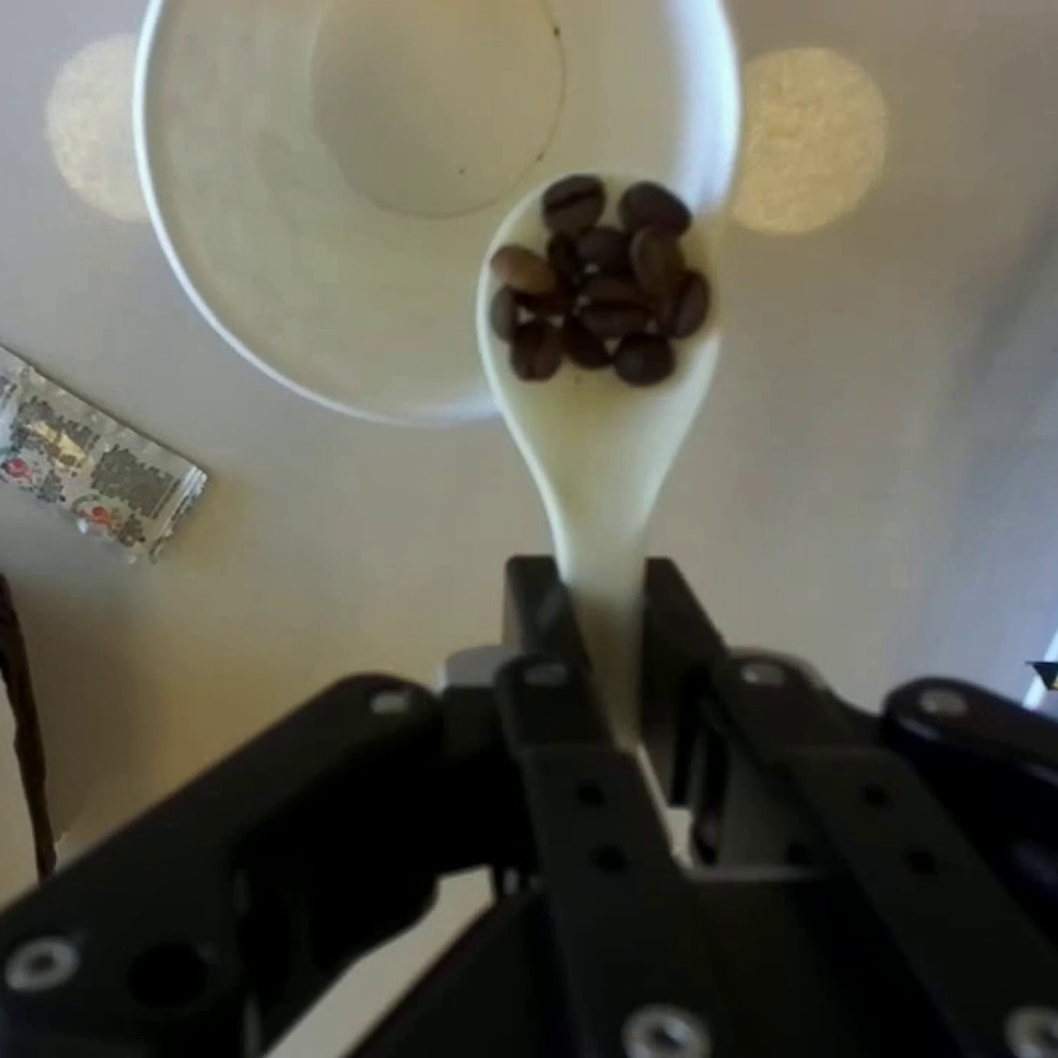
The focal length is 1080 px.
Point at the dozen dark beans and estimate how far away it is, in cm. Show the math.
Pixel: (614, 300)
Opposite edges: (492, 275), (710, 287)
Size in the image = √((710 - 492)² + (287 - 275)²) = 218 px
Actual size ≈ 3.2 cm
Distance from the camera = focal length × actual size / size in the image = 1080 × 3.2 / 218 = 15.9 cm
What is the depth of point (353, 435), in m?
0.30
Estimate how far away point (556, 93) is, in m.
0.25
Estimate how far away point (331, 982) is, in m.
0.11
